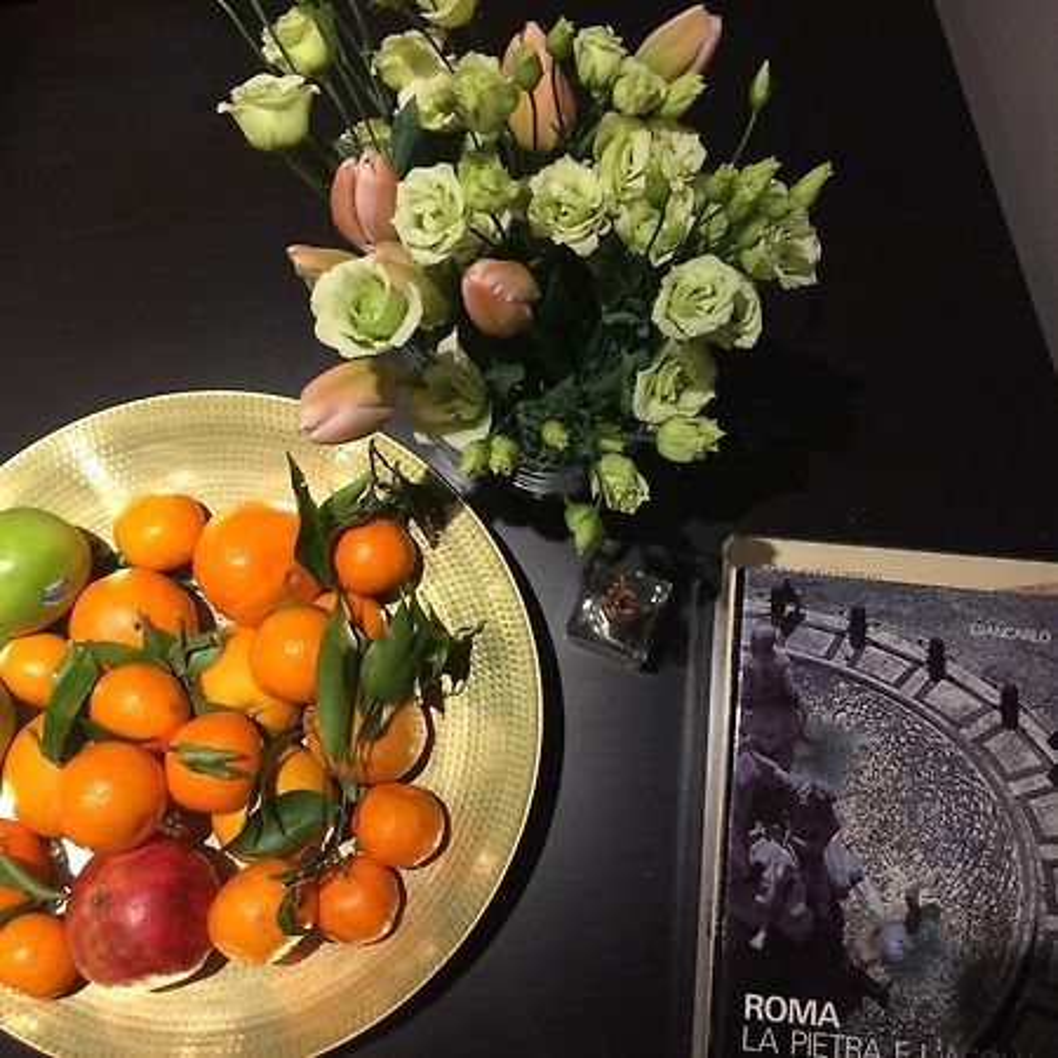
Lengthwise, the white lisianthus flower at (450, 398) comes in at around 5.9 cm.
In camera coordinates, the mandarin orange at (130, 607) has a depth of 107.3 cm.
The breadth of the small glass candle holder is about 5.3 cm.
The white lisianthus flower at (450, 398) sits 96.7 cm from the camera.
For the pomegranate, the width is 9.2 cm.
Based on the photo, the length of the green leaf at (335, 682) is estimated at 8.3 cm.
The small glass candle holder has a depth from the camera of 113.2 cm.
